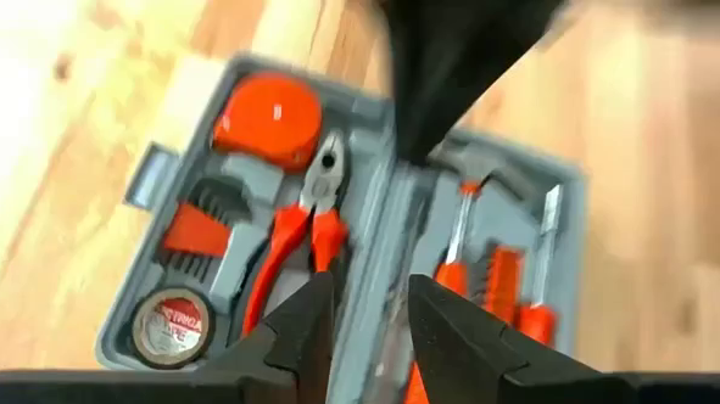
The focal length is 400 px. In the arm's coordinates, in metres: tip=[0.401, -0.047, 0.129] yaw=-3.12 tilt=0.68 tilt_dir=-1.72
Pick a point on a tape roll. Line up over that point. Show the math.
Tape roll: pixel (172, 323)
Where the gripper would land: (321, 325)
Gap right in the image ≈ -0.082 m
Gap up in the image ≈ -0.001 m
Image right, in the arm's axes = (cos(yaw), sin(yaw)) = (cos(-3.12), sin(-3.12)) = (-1.000, -0.022)
Image up, in the arm's axes = (-sin(yaw), cos(yaw)) = (0.022, -1.000)
Move = gap right · image right + gap up · image up = -0.082 · (-1.000, -0.022) + (-0.001) · (0.022, -1.000) = (0.082, 0.003) m
New position = tip + move = (0.401, -0.047) + (0.082, 0.003) = (0.483, -0.044) m
Length of the move = √(0.082² + 0.003²) = 0.082 m
Lined up before the move (within 0.02 m)? 0.082 ≥ 0.02, so no
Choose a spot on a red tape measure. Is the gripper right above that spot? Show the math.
Red tape measure: pixel (266, 112)
Where the gripper would land: (321, 325)
Gap right in the image ≈ -0.038 m
Gap up in the image ≈ 0.124 m
Image right, in the arm's axes = (cos(yaw), sin(yaw)) = (cos(-3.12), sin(-3.12)) = (-1.000, -0.022)
Image up, in the arm's axes = (-sin(yaw), cos(yaw)) = (0.022, -1.000)
Move = gap right · image right + gap up · image up = -0.038 · (-1.000, -0.022) + 0.124 · (0.022, -1.000) = (0.041, -0.123) m
New position = tip + move = (0.401, -0.047) + (0.041, -0.123) = (0.442, -0.170) m
Length of the move = √(0.041² + (-0.123)²) = 0.130 m
Lined up (within 0.02 m)? 0.130 ≥ 0.02, so no
